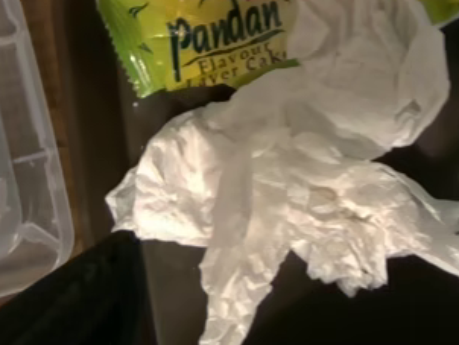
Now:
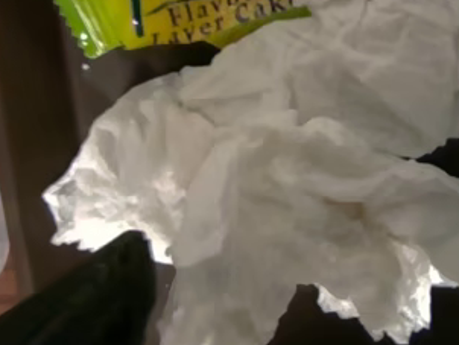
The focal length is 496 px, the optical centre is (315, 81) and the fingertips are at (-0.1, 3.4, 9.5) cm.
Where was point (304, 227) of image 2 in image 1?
[298, 210]
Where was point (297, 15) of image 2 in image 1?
[289, 65]
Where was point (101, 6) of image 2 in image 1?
[149, 61]
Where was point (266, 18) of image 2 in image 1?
[268, 67]
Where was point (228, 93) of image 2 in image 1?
[242, 119]
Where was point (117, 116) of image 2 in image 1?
[163, 137]
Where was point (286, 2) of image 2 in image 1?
[281, 56]
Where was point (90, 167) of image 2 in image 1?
[145, 173]
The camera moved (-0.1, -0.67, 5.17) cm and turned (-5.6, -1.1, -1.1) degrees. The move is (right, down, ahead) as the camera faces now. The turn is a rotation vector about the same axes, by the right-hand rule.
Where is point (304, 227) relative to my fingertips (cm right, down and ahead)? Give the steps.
Match in image 1: (298, 210)
Lens distortion: small
Corrected for the turn = (298, 210) rotated by (5.6, 1.1, 1.1) degrees = (306, 159)
Disparity in y = 159 - 227 = -68 px
Pixels from centre = 159 - 81 = 78 px
Depth = (focal length * move down - pixels from centre * move ahead) / disparity = (496 * (-0.67) - 78 * 5.17) / (-68) = (-332.32 - 403.26) / (-68) = -735.58 / (-68) = 10.8 cm
Right of the camera = (x - centre x) * depth / focal length = (304 - 315) * 10.8 / 496 = -0.2 cm
Down from the camera = (y - centre y) * depth / focal length = (227 - 81) * 10.8 / 496 = 3.2 cm
Offset = (right, down, depth) - fingertips = (-0.2, 3.2, 10.8) - (-0.1, 3.4, 9.5) = (-0.1, -0.2, 1.3) cm
If I closed now, would that point be between the fingertips? maybe
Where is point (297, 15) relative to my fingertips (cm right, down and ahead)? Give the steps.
Match in image 1: (289, 65)
Lens distortion: small
Corrected for the turn = (289, 65) rotated by (5.6, 1.1, 1.1) degrees = (299, 16)
Disparity in x = 299 - 297 = 2 px, too small to triangulate
Depth ~ 11.3 cm
Right of the camera = (x - centre x) * depth / focal length = (297 - 315) * 11.3 / 496 = -0.4 cm
Down from the camera = (y - centre y) * depth / focal length = (15 - 81) * 11.3 / 496 = -1.5 cm
Offset = (right, down, depth) - fingertips = (-0.4, -1.5, 11.3) - (-0.1, 3.4, 9.5) = (-0.3, -4.9, 1.8) cm
If I closed now, would that point be between the fingertips? no
